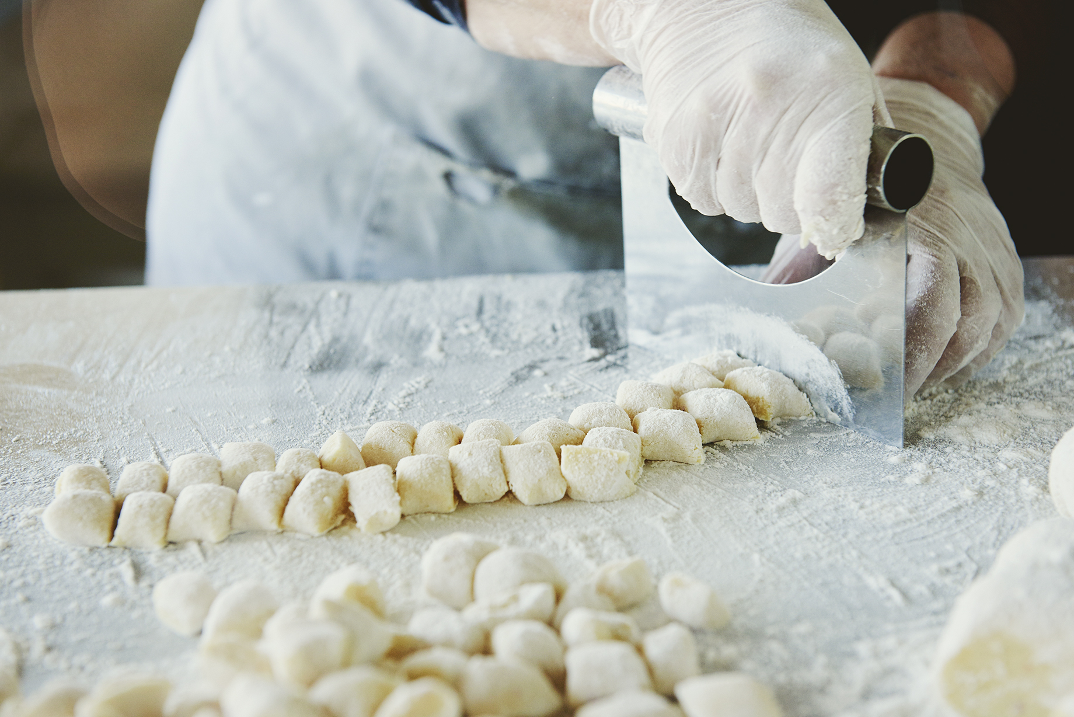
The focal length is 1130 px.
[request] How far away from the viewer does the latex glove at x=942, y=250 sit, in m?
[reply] Close to 0.50 m.
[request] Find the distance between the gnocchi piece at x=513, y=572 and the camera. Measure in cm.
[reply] Roughly 39 cm.
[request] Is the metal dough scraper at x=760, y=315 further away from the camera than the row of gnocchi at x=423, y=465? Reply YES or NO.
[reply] YES.
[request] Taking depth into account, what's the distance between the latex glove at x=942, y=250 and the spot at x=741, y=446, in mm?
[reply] Just about 125 mm.
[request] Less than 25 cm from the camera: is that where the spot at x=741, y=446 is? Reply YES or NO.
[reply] NO.
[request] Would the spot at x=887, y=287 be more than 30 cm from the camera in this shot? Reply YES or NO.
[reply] YES.
